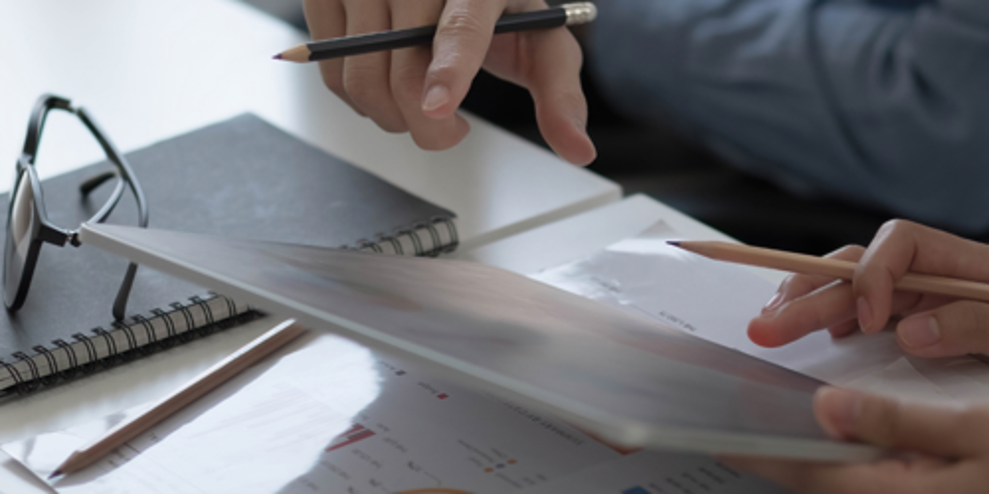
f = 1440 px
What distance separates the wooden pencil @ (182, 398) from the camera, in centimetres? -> 50.3 centimetres
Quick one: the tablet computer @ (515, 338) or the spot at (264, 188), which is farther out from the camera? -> the spot at (264, 188)
